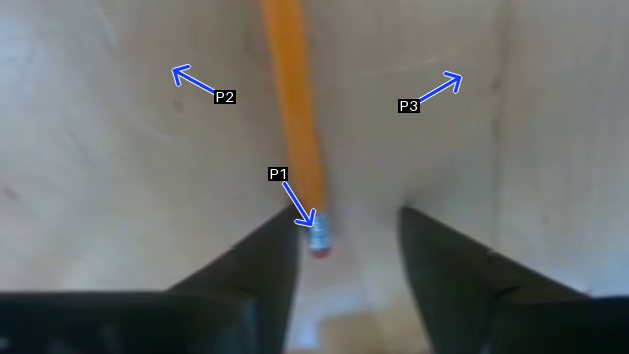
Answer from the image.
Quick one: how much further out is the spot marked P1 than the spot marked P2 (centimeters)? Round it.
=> About 2 cm.
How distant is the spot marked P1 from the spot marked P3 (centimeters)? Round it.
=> Somewhere around 5 cm.
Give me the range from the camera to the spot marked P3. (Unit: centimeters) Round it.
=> Somewhere near 8 cm.
